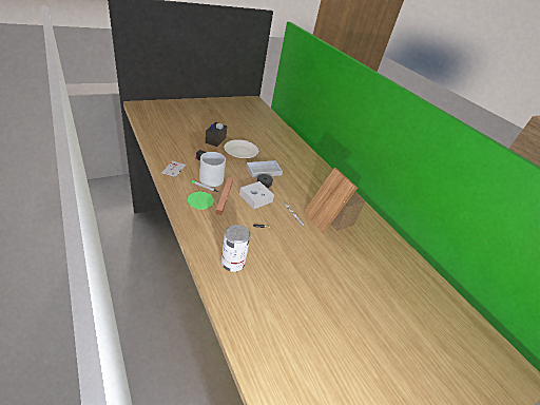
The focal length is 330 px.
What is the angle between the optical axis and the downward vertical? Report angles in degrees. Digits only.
51
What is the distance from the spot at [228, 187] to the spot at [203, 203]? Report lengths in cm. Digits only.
11.0
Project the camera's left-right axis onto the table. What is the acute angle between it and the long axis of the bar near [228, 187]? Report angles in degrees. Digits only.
84
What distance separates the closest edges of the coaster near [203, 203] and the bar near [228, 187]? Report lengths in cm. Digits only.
1.9
